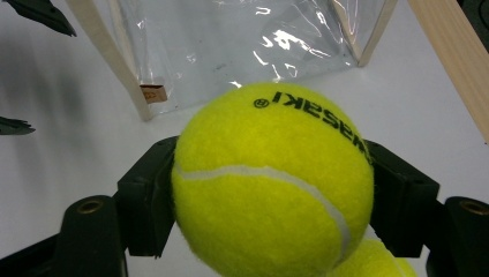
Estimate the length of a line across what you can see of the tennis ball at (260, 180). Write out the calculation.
Actual size ≈ 5.8 cm
Opposite edges: (172, 180), (373, 180)
Size in the image = 373 - 172 = 201 px
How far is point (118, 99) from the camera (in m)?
0.248
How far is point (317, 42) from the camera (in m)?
0.287
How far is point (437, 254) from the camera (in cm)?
6.5
